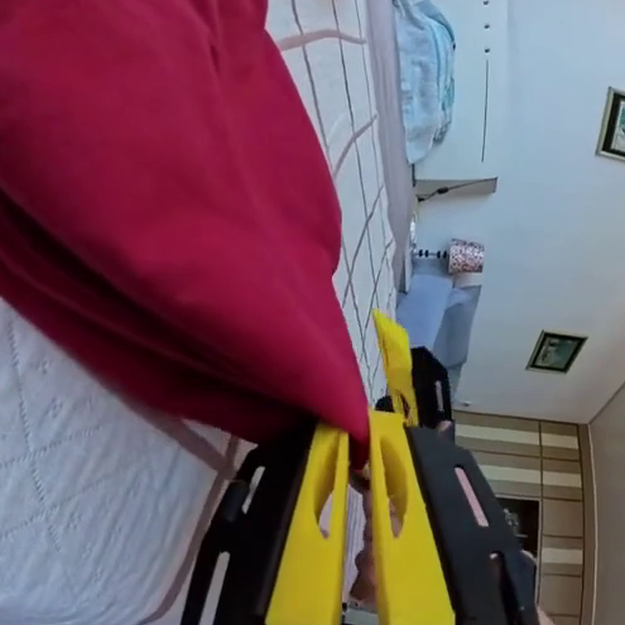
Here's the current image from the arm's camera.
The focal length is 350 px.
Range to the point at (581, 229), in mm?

It's 2020 mm away.

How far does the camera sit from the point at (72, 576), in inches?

Somewhere near 3.6 in.

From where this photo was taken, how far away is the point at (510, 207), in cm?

Maybe 212.9 cm.

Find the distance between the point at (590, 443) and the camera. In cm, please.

Estimated at 319.6 cm.

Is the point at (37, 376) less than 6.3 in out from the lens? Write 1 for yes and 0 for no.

1

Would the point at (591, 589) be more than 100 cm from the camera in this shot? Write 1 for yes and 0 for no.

1

